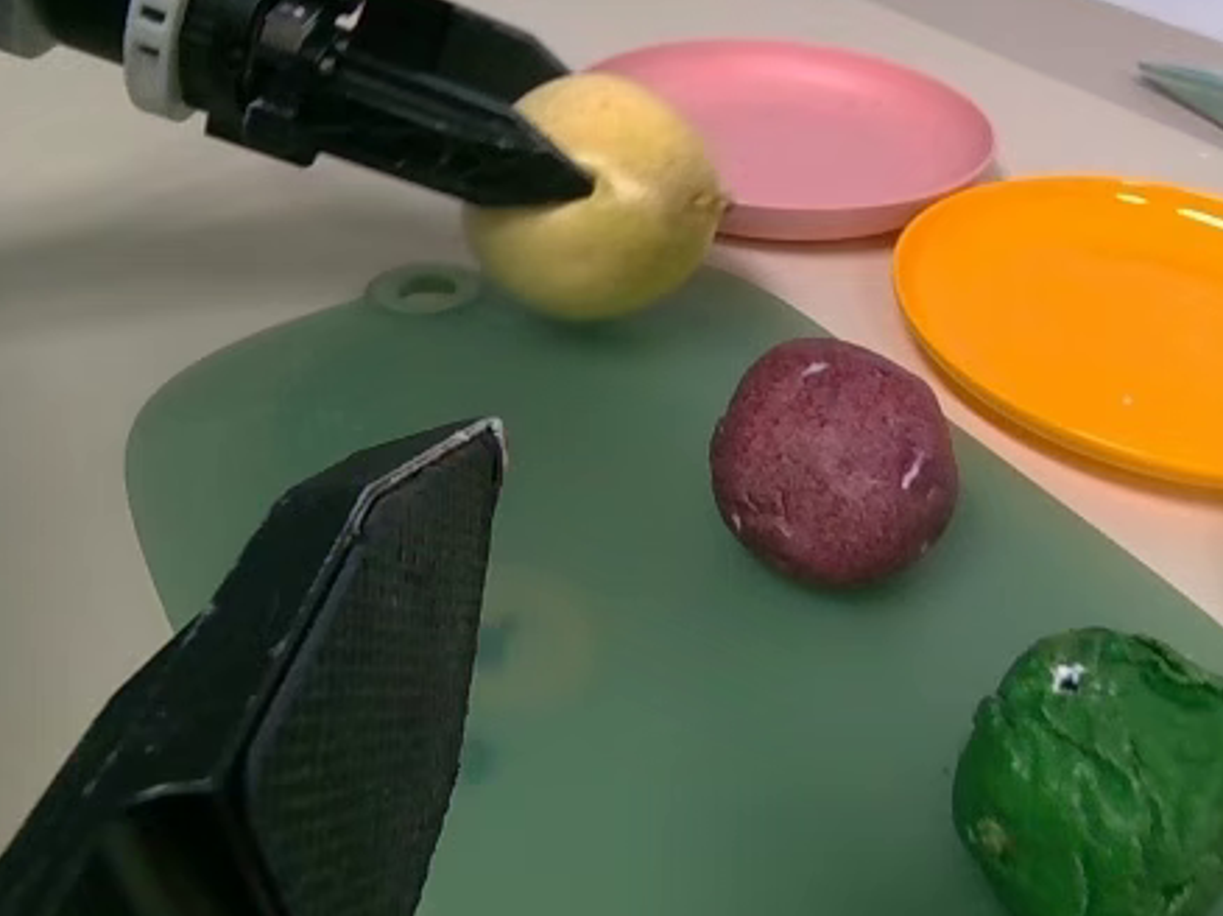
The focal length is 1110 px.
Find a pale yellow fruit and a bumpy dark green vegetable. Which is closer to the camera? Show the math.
Pale yellow fruit: pixel (604, 255), depth ≈ 31.0 cm
Bumpy dark green vegetable: pixel (1118, 774), depth ≈ 18.6 cm
Comparison: 18.6 < 31.0
Answer: bumpy dark green vegetable
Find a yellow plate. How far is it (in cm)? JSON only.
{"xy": [1132, 319], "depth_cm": 40.3}
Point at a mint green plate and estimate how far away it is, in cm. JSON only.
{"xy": [696, 677], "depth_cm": 24.9}
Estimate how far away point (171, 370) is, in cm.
32.7
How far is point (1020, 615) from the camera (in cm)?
27.4
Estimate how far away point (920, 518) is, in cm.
26.0
